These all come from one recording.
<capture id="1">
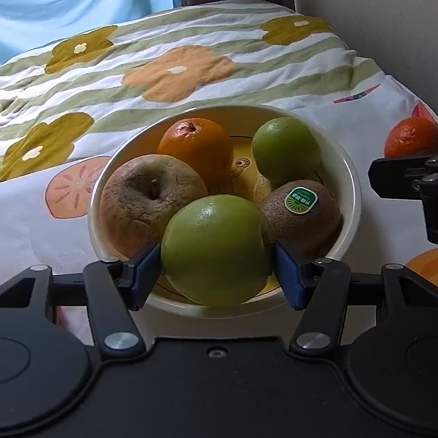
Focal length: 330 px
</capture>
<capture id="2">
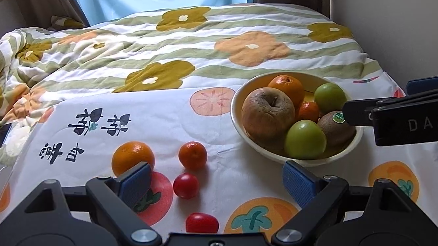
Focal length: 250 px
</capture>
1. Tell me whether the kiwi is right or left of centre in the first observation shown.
right
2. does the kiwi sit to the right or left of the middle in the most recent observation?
right
